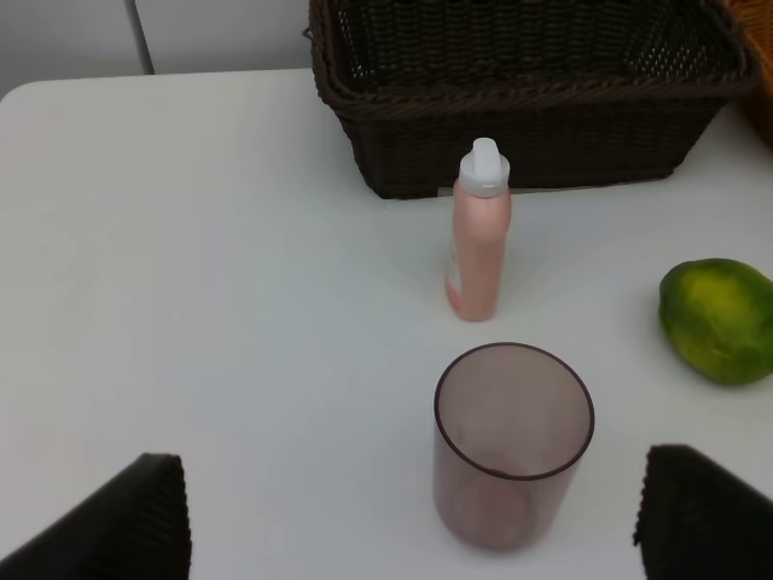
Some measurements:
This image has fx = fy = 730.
the dark basket at (592, 91) height off gripper centerline, wrist view: 1 cm up
the fruit at (715, 301) camera distance: 41 cm
required lateral move for the fruit at (715, 301): right
